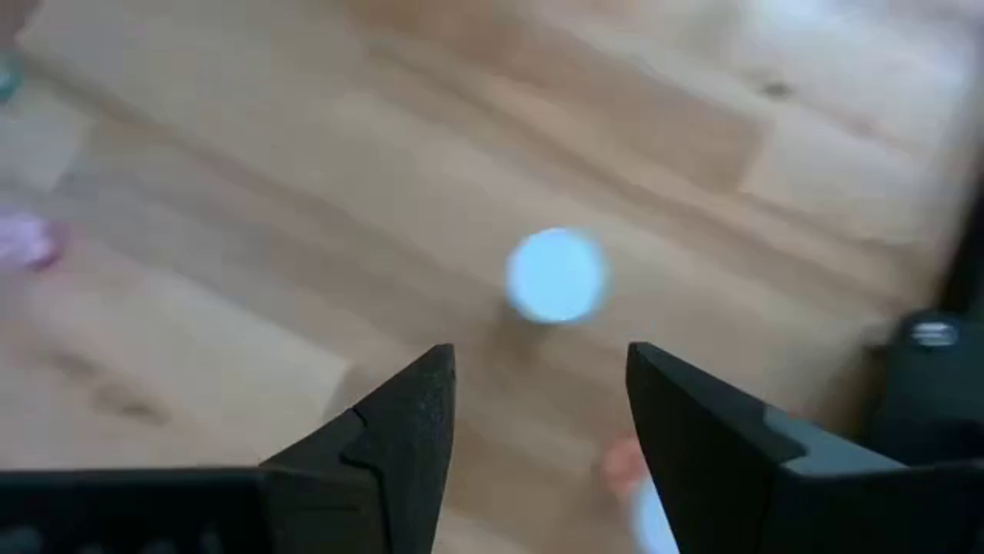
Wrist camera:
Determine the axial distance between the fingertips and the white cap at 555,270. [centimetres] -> 3.3 cm
